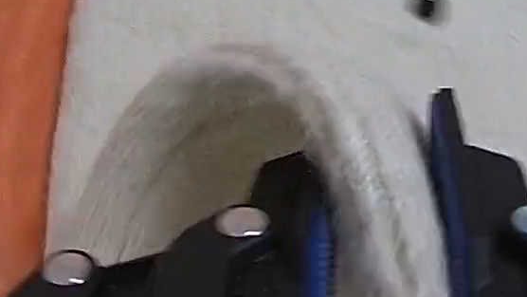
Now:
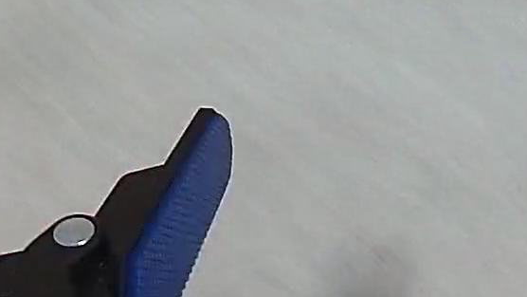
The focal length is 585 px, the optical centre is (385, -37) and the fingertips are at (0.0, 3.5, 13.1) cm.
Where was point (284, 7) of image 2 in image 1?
[359, 8]
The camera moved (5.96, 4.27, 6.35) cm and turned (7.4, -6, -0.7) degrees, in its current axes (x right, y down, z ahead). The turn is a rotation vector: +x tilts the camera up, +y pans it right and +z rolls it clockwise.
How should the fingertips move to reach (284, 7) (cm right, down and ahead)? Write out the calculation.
In image 1: (359, 8)
Lens distortion: small
Without the rotation = (359, 8) rotated by (-7.4, 6, 0.7) degrees = (419, 85)
Disparity in x = 419 − 284 = 135 px
Pixels from centre = 419 − 385 = 34 px
Depth = (focal length × move right − pixels from centre × move ahead) / disparity = (585 × 5.96 − 34 × 6.35) / 135 = (3486.6 − 215.9) / 135 = 3270.7 / 135 = 24.2 cm
Right of the camera = (x − centre x) × depth / focal length = (284 − 385) × 24.2 / 585 = -4.2 cm
Down from the camera = (y − centre y) × depth / focal length = (7 − (-37)) × 24.2 / 585 = 1.8 cm
From the fingertips = (right, down, depth) − fingertips = (-4.2, 1.8, 24.2) − (0.0, 3.5, 13.1) = (-4.2, -1.7, 11.1) cm
Would the fingertips close on that exact spot? no
